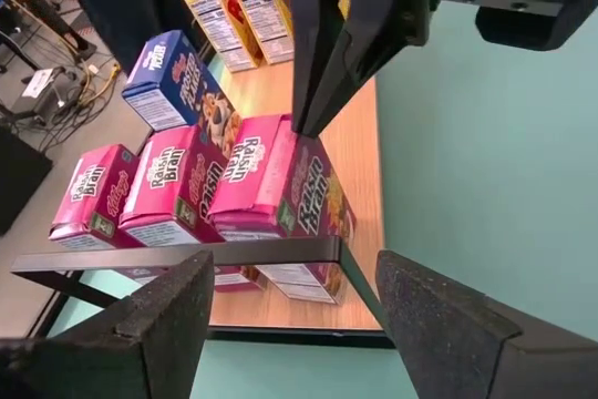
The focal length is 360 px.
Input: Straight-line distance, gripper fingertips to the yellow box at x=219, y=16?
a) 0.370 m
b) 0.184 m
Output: a
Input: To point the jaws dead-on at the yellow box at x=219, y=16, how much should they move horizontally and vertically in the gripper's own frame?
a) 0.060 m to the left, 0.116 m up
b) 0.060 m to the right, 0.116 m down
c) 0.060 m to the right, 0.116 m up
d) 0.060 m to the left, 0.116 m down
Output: a
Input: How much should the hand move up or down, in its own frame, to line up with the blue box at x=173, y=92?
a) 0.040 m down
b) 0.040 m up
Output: b
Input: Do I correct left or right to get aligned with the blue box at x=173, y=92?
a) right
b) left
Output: b
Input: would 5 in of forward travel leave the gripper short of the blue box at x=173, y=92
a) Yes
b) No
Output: a
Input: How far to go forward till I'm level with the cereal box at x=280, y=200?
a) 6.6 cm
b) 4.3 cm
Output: a
